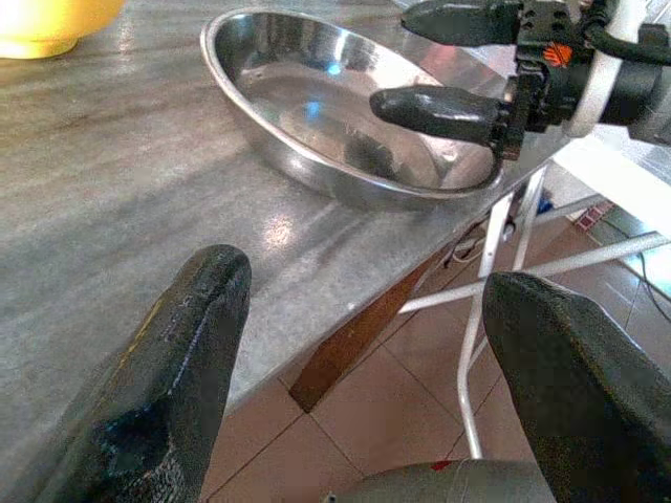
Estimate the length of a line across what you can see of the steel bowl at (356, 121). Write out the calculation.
Physical size ≈ 14.2 cm
Opposite edges: (201, 44), (488, 187)
Apparent size = √((488 - 201)² + (187 - 44)²) = 321 px
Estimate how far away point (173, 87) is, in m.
0.203
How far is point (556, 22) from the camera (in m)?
0.193
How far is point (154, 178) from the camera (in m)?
0.161
